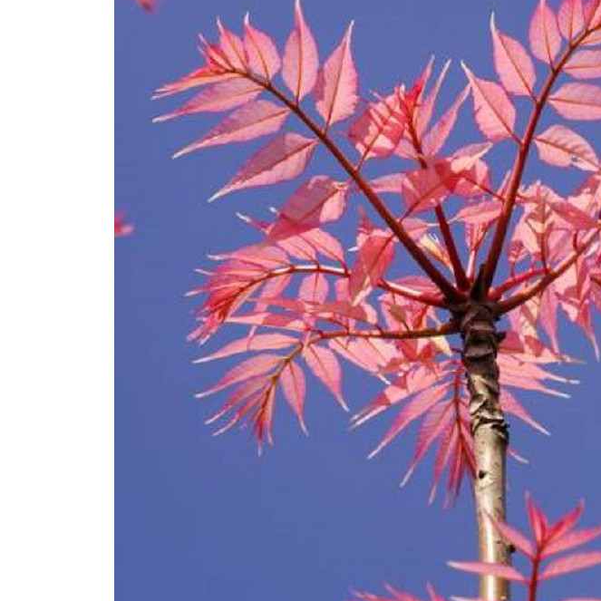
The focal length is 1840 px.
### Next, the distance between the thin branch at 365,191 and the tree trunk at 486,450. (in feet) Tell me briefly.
Somewhere around 0.6 ft.

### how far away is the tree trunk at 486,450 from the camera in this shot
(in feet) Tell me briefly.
Approximately 3.8 ft.

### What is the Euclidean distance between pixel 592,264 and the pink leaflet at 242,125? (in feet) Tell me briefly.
0.9 ft or so.

